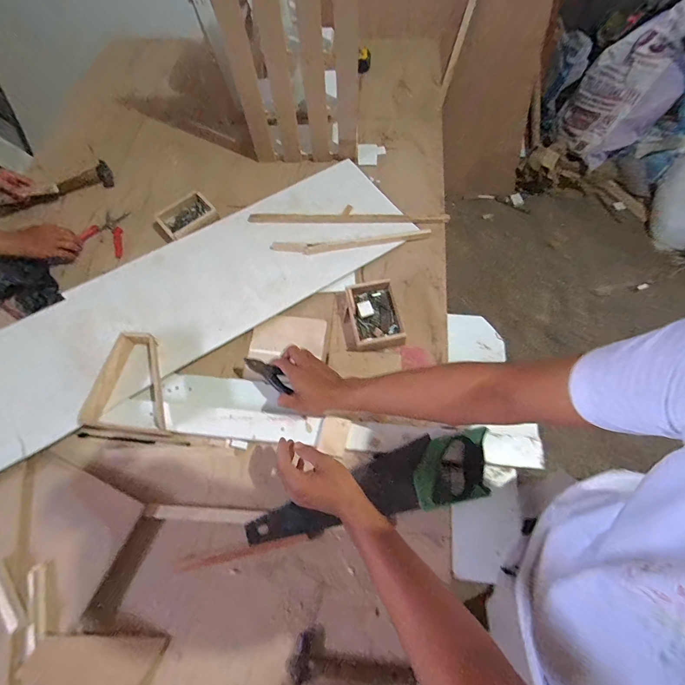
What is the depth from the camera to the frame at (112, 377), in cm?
67.7
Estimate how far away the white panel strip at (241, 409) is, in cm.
67.4
